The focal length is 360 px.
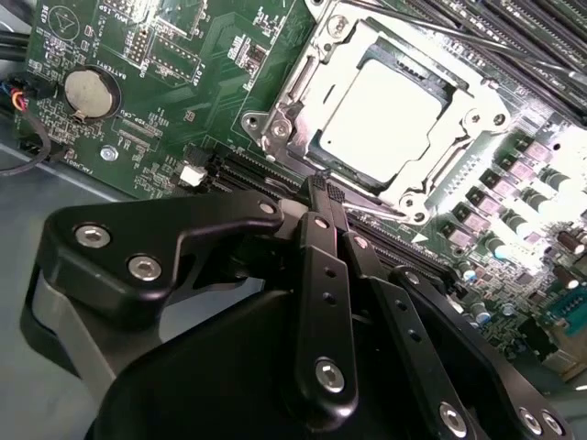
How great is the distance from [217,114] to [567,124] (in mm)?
155

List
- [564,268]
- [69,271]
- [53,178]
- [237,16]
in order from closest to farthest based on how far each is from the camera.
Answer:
[69,271], [237,16], [53,178], [564,268]

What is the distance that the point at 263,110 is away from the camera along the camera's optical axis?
0.526 ft

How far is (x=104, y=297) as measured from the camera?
2.66 inches

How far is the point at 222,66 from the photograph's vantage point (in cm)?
15.2

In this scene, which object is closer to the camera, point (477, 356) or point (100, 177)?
point (477, 356)

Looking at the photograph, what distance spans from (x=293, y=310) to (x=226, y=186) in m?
0.103

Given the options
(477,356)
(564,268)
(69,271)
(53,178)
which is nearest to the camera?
(69,271)

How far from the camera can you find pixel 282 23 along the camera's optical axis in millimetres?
144

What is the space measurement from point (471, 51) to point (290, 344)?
140 millimetres

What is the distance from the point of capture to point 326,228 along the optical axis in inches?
4.83

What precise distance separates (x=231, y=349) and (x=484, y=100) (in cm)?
14.6

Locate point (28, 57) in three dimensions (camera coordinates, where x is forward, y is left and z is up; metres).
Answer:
(0.152, 0.112, 0.068)

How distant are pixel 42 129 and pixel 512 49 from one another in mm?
197

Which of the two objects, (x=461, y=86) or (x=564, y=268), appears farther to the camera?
(x=564, y=268)

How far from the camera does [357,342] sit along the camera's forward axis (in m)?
0.087

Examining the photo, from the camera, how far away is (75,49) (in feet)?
0.493

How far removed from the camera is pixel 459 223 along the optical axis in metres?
0.182

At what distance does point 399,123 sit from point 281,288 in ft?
0.299

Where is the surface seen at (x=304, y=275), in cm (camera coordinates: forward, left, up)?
(9.0, -0.3, -1.4)

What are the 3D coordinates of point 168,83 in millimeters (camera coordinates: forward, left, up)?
(156, 53, 57)

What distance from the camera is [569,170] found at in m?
0.170

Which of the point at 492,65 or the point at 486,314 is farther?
the point at 486,314
